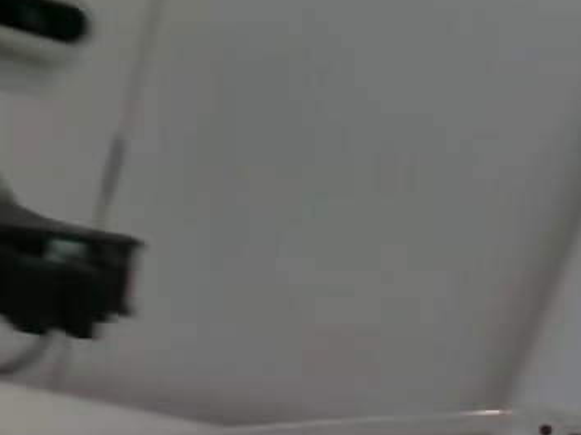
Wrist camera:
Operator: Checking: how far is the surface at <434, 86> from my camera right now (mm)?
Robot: Depth: 787 millimeters.
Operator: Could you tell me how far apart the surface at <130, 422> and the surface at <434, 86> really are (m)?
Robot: Estimated: 0.354 meters.
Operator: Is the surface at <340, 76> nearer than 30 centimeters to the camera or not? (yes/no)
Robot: no
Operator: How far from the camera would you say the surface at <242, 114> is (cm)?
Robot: 76.4 centimeters from the camera.
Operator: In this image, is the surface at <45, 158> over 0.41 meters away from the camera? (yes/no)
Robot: yes
